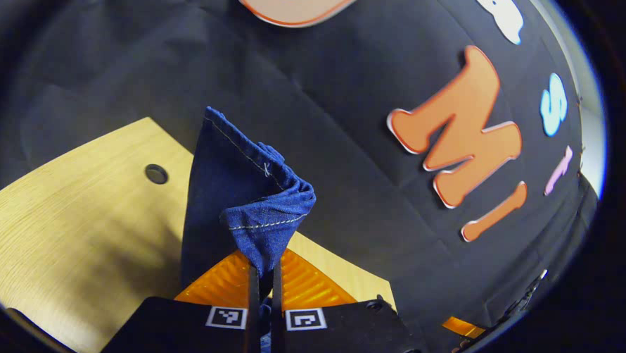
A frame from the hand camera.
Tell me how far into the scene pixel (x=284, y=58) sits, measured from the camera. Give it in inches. 15.4in
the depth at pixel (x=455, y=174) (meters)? 0.497m
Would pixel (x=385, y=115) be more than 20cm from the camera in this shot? Yes
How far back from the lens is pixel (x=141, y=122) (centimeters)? 45.0cm
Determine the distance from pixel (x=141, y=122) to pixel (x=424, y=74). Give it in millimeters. 711mm
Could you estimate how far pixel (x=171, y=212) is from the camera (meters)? 0.380m
